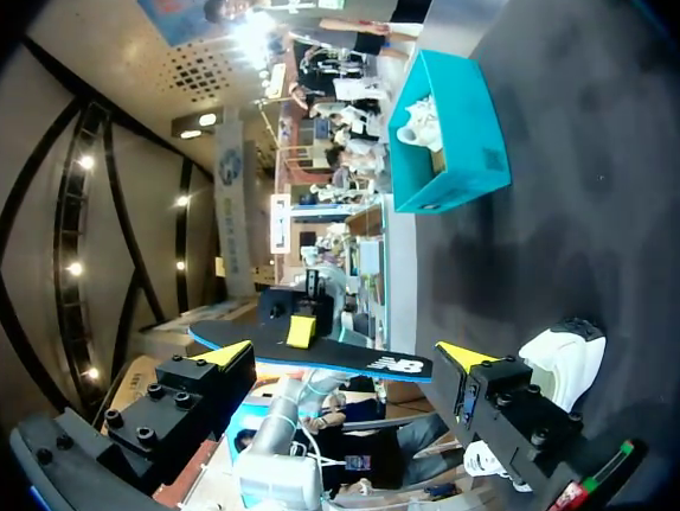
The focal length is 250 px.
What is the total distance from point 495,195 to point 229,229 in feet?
22.523

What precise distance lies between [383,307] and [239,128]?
20.408ft

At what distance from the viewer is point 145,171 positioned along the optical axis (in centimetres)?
423.2

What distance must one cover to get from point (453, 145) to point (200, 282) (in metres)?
7.410

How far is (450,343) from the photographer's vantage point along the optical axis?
63.6 centimetres

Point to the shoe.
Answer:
(557, 356)

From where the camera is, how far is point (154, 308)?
4607 millimetres

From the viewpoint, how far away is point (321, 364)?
0.207 m

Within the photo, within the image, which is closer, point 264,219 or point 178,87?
point 178,87

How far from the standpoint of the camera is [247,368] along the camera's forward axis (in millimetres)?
102

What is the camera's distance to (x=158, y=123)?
460.1cm

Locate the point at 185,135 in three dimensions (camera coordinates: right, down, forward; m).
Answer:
(-4.208, -3.242, 5.246)

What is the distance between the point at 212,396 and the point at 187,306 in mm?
7168

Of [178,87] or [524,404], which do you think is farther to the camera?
[178,87]

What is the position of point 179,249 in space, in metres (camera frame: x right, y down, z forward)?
(-4.265, -0.159, 5.642)

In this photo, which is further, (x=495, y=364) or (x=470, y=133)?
(x=470, y=133)

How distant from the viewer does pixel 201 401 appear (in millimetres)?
62

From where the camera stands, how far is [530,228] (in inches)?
12.80

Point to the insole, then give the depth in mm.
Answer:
(385, 363), 221 mm
